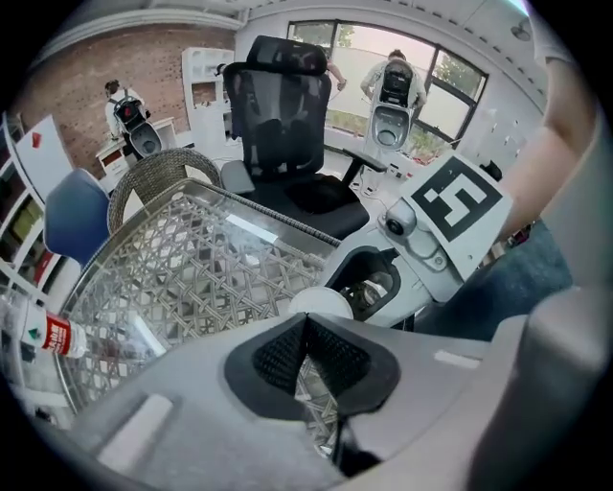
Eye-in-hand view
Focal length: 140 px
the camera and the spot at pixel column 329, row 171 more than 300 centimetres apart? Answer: no
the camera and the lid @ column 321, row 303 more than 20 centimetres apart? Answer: no
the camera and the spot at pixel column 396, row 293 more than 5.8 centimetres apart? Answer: yes
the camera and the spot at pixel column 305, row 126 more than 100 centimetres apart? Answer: no
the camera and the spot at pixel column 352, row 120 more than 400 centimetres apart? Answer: no
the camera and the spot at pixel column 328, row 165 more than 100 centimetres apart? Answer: yes
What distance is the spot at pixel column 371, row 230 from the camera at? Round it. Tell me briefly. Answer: Looks like 15 centimetres.
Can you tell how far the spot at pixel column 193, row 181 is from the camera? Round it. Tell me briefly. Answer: It's about 32 centimetres away.
